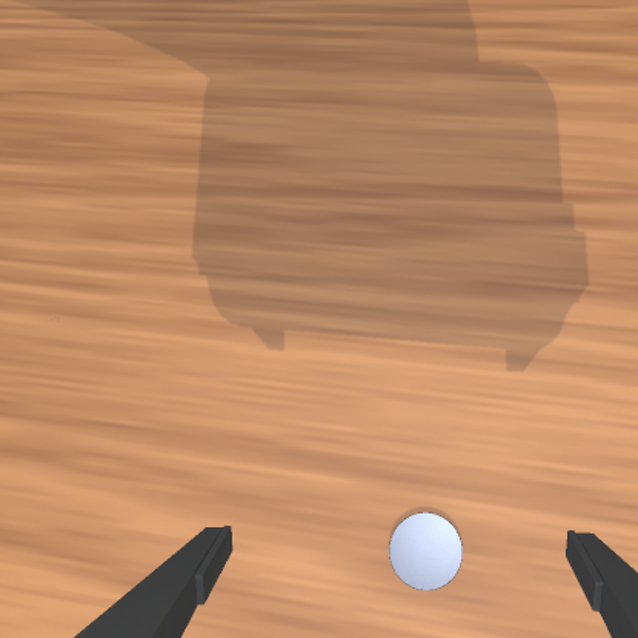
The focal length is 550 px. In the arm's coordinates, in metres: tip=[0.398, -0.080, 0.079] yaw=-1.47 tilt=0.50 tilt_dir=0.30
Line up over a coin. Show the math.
Coin: at (426, 551)
Going straight down, the gripper lands at: (418, 530)
Offset right in the picture ≈ 0.002 m
Offset up in the picture ≈ -0.006 m
Picture right, in the arm's axes = (cos(yaw), sin(yaw)) = (cos(-1.47), sin(-1.47)) = (0.101, -0.995)
Picture up, in the arm's axes = (-sin(yaw), cos(yaw)) = (0.995, 0.101)
Move = offset right × picture right + offset up × picture up = 0.002 × (0.101, -0.995) + (-0.006) × (0.995, 0.101) = (-0.006, -0.003) m
Goal = tip + move = (0.398, -0.080) + (-0.006, -0.003) = (0.392, -0.083) m
Length of the move = √((-0.006)² + (-0.003)²) = 0.007 m
Already lined up (within 0.02 m)? 0.007 < 0.02, so yes
